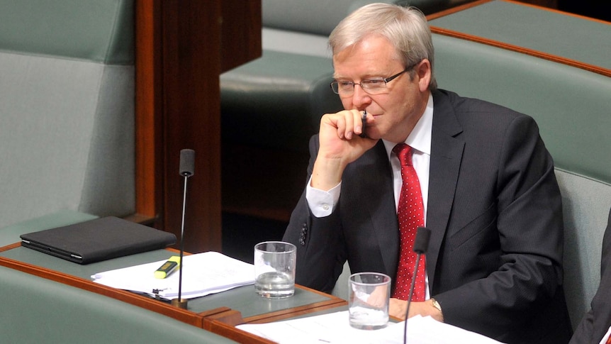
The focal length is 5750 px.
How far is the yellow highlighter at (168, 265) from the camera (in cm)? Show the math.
Endpoints: (155, 277), (179, 257)
Physical span ≈ 5.6 cm
Apparent span = √((179 - 155)² + (277 - 257)²) = 31 px
Distance from the camera = focal length × physical span / apparent span = 5750 × 5.6 / 31 = 1038.7 cm
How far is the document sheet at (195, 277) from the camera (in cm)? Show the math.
Endpoints: (91, 277), (254, 269)
Physical span ≈ 28.3 cm
Apparent span = √((254 - 91)² + (277 - 269)²) = 163 px
Distance from the camera = focal length × physical span / apparent span = 5750 × 28.3 / 163 = 998.3 cm
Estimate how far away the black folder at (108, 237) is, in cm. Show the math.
Endpoints: (20, 236), (176, 241)
Physical span ≈ 27.5 cm
Apparent span = √((176 - 20)² + (241 - 236)²) = 156 px
Distance from the camera = focal length × physical span / apparent span = 5750 × 27.5 / 156 = 1013.6 cm
